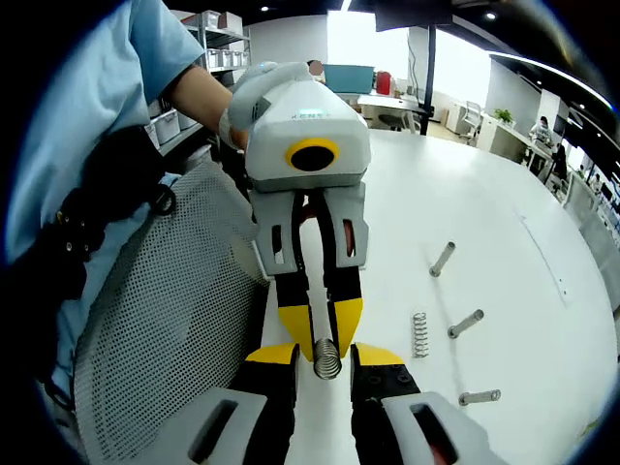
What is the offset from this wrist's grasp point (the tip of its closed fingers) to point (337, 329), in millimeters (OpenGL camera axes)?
(9, 4, -9)

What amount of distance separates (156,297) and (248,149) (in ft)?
0.546

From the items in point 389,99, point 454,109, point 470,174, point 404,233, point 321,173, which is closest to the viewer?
point 321,173

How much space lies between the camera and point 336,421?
147 mm

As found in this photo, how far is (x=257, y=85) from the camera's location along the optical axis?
0.081 m

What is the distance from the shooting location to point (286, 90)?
0.087m

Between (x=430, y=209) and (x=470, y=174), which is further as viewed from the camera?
(x=470, y=174)

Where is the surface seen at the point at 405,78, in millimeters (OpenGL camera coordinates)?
(1389, 2694, -2261)

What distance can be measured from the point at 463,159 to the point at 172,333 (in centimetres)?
83.9

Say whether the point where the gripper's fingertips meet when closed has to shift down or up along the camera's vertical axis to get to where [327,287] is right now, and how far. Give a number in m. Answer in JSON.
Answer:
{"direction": "up", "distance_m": 0.032}

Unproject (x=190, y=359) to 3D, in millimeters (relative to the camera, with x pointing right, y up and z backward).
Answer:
(-133, -117, -158)

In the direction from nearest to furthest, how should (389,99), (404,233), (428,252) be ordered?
(428,252)
(404,233)
(389,99)

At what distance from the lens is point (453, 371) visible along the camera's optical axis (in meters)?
0.166

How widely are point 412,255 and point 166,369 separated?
336mm

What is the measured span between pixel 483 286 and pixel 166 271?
1.352 ft

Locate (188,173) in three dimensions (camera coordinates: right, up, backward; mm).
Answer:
(-156, 87, -199)

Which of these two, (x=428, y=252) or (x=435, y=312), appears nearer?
(x=435, y=312)

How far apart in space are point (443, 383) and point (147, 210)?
0.359m

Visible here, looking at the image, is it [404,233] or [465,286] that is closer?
[465,286]

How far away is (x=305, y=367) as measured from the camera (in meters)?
0.188

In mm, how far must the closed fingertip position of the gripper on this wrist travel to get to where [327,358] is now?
15

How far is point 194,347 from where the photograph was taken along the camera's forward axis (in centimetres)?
16.8

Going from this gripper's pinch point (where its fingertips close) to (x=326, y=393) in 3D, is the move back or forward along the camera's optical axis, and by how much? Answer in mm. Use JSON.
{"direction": "forward", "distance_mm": 43}

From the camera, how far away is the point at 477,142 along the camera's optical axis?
2.425m

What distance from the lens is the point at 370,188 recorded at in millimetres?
391

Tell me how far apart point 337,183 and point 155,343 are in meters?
0.216

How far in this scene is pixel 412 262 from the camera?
0.271 meters
